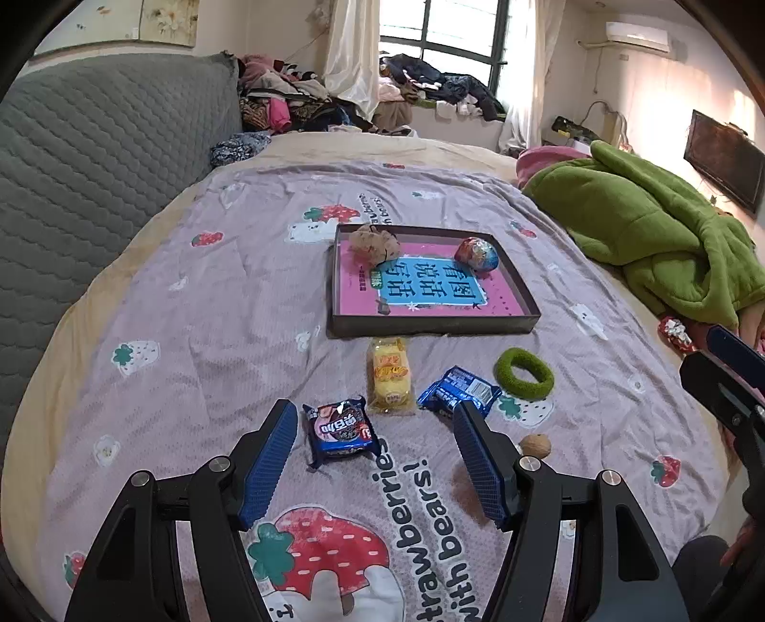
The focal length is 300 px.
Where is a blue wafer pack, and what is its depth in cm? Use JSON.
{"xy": [458, 391], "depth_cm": 29.8}
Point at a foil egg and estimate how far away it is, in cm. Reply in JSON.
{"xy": [477, 254], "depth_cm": 46.4}
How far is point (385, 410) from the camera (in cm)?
30.0
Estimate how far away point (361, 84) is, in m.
1.744
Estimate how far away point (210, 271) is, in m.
0.432
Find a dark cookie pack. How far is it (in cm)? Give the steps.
Pixel: (341, 429)
Edges: (308, 437), (372, 427)
Size in pixels = √((372 − 308)² + (437 − 427)²) = 65 px
Physical size ≈ 6.0 cm
Distance from the camera = focal length × physical size ÷ size in pixels = 300 × 6.0 ÷ 65 = 27.7 cm
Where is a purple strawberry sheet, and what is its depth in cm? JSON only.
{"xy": [230, 306], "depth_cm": 38.1}
